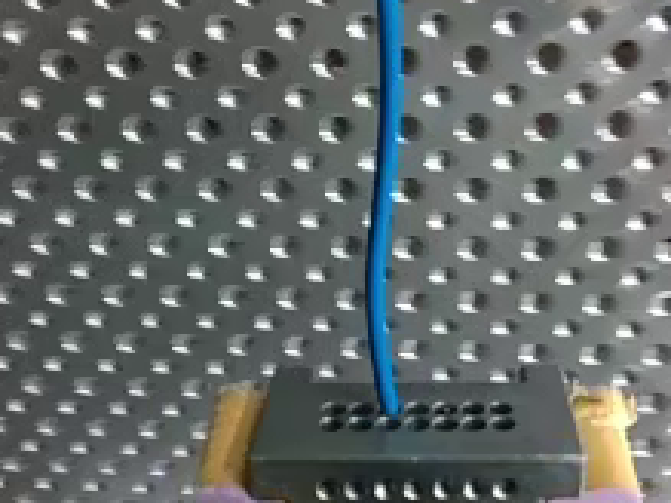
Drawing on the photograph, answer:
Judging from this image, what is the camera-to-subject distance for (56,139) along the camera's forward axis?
291 mm

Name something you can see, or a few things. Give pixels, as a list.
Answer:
- blue cable [384, 154]
- grey connector block [415, 443]

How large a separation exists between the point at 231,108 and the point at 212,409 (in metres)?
0.118

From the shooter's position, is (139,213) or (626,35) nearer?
(626,35)

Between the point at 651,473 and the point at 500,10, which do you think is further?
the point at 651,473

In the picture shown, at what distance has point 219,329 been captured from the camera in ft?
1.042

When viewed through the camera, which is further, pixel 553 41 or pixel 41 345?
pixel 41 345

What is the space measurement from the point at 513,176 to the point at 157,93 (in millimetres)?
108

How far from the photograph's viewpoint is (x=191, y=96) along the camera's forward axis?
0.276 metres

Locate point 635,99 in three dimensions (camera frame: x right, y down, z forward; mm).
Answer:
(83, -42, 251)

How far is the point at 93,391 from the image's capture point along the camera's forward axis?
34.4cm

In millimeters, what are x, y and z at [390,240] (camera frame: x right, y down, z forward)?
(17, -3, 290)

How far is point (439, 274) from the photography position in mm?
296

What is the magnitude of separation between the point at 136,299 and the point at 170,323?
0.014 meters

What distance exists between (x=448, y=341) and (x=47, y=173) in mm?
138

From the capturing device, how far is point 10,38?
0.277 metres

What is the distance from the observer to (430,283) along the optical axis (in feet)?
0.965

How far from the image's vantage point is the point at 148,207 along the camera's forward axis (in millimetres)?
297
